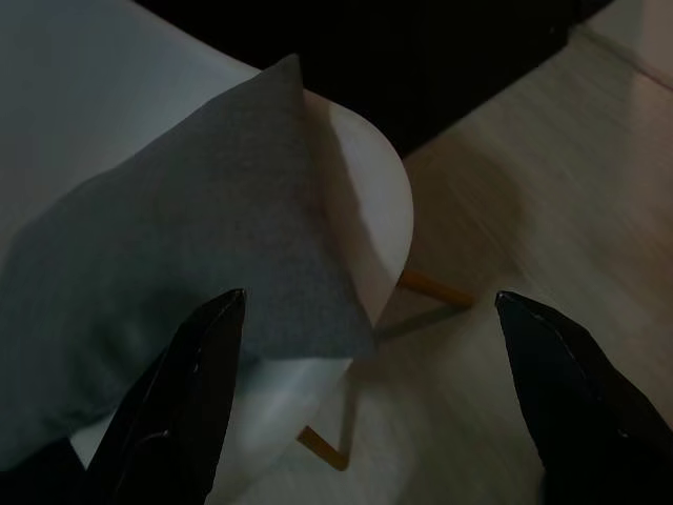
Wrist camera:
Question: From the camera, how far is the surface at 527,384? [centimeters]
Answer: 9.7 cm

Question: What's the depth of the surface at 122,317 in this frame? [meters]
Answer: 0.345 m

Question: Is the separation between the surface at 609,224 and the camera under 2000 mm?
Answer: Yes

